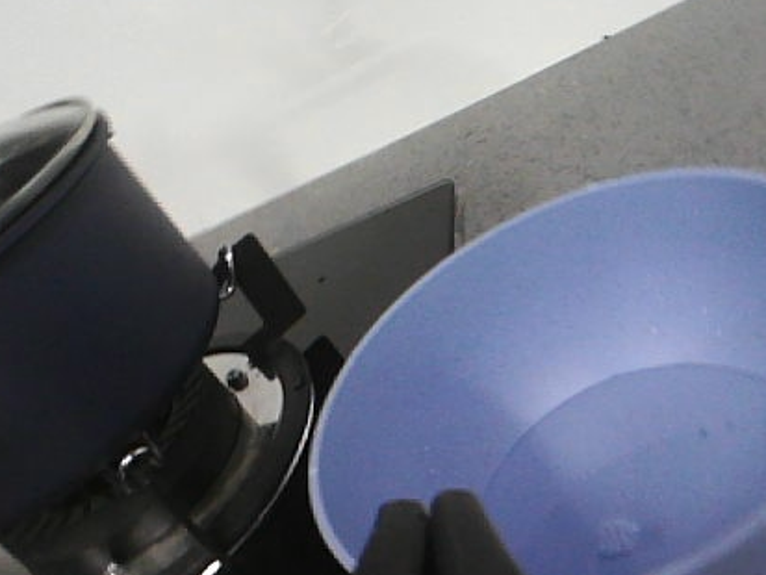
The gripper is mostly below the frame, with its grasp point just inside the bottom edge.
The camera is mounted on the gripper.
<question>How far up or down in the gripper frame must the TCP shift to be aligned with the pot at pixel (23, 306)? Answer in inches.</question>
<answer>down by 1.1</answer>
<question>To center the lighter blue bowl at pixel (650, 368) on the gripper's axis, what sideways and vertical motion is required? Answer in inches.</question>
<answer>right by 2.9, down by 1.9</answer>
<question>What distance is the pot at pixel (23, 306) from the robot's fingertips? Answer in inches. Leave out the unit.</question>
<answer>8.5</answer>
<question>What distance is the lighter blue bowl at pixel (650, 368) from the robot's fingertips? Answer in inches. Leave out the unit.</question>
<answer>7.5</answer>
